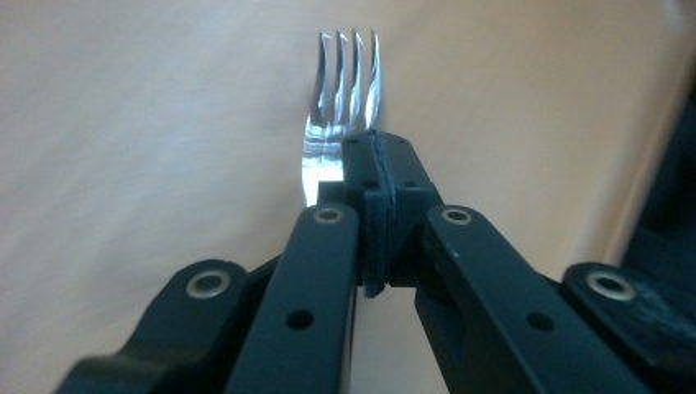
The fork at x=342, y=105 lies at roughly 12.2 centimetres from the camera.
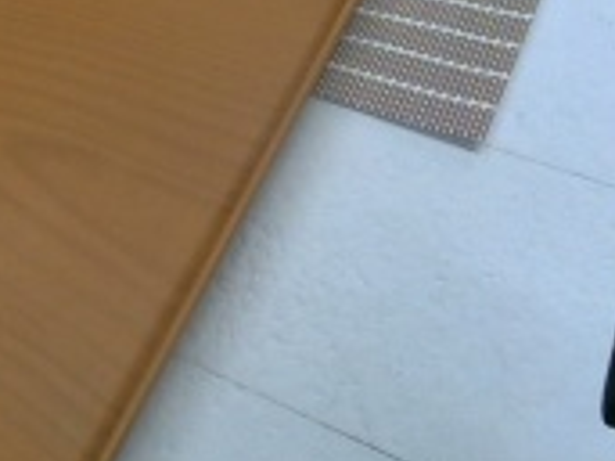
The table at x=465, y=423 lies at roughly 19.1 centimetres from the camera.
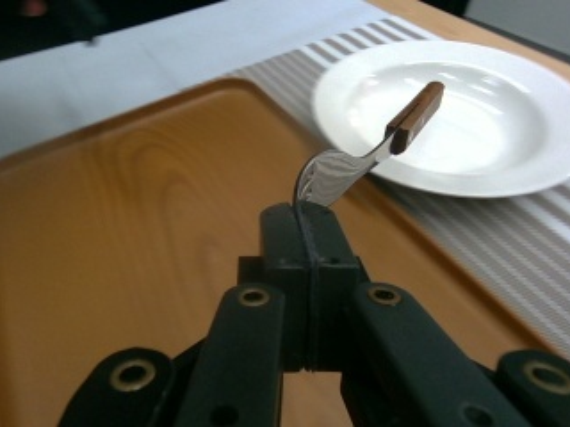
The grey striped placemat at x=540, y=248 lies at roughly 26.5 centimetres from the camera.
